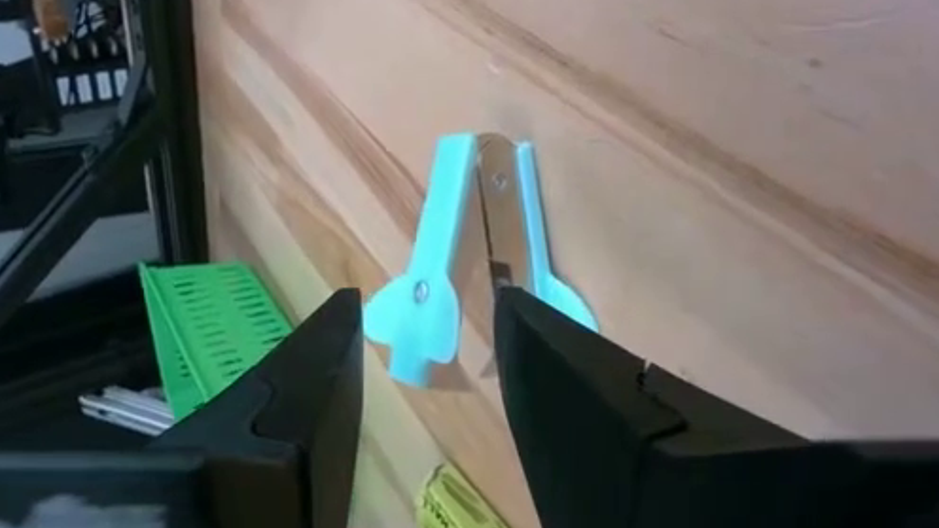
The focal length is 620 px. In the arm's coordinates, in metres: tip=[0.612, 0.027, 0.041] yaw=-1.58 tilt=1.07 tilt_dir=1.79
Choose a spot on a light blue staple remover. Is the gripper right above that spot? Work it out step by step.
Light blue staple remover: pixel (413, 311)
Going straight down, the gripper lands at: (601, 258)
Offset right in the picture ≈ -0.011 m
Offset up in the picture ≈ -0.007 m
Picture right, in the arm's axes = (cos(yaw), sin(yaw)) = (cos(-1.58), sin(-1.58)) = (-0.009, -1.000)
Picture up, in the arm's axes = (-sin(yaw), cos(yaw)) = (1.000, -0.009)
Move = offset right × picture right + offset up × picture up = -0.011 × (-0.009, -1.000) + (-0.007) × (1.000, -0.009) = (-0.007, 0.011) m
Goal = tip + move = (0.612, 0.027) + (-0.007, 0.011) = (0.605, 0.038) m
Length of the move = √((-0.007)² + 0.011²) = 0.013 m
Lined up (within 0.02 m)? 0.013 < 0.02, so yes
